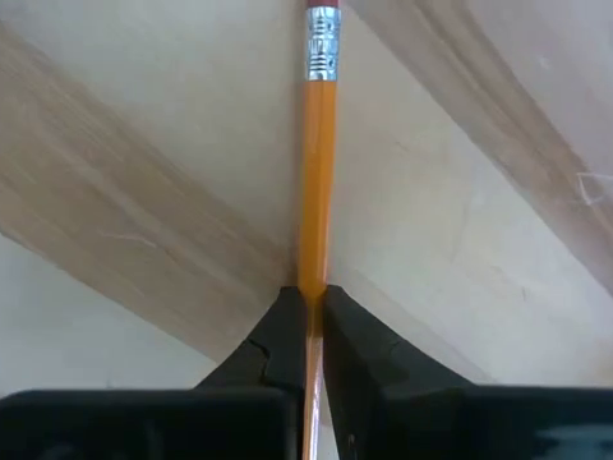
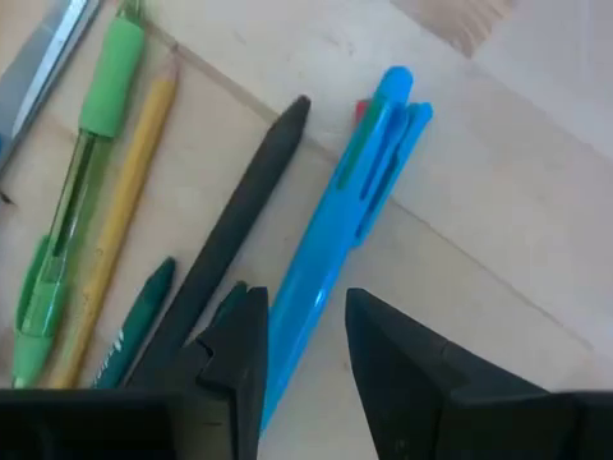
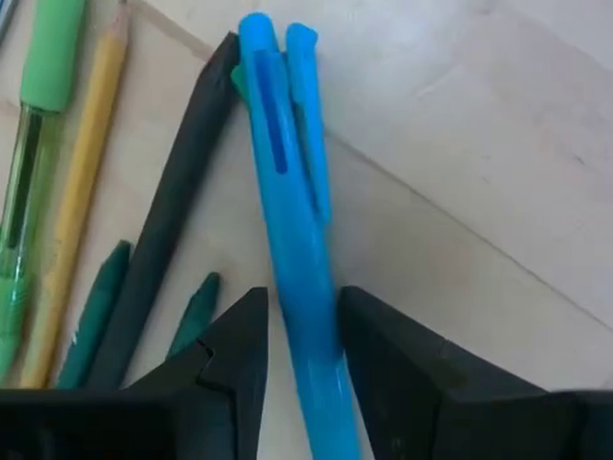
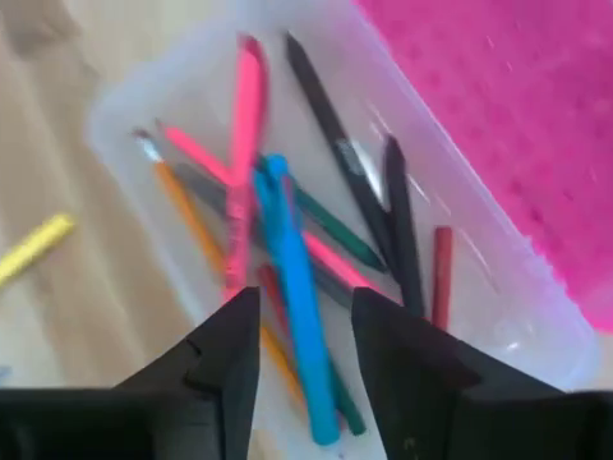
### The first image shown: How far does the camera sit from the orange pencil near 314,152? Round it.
10 cm

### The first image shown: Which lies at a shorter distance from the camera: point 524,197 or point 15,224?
point 15,224

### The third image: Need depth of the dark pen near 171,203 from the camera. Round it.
11 cm

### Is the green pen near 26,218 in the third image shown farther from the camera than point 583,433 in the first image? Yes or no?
yes

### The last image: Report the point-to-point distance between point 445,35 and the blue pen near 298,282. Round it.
15 cm

